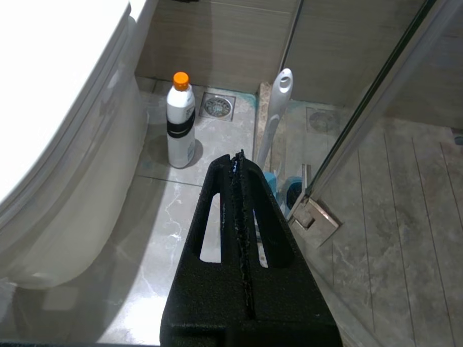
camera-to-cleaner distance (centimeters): 66.6
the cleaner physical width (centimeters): 6.1
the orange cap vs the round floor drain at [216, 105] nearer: orange cap
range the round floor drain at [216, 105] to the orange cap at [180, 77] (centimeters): 32.8
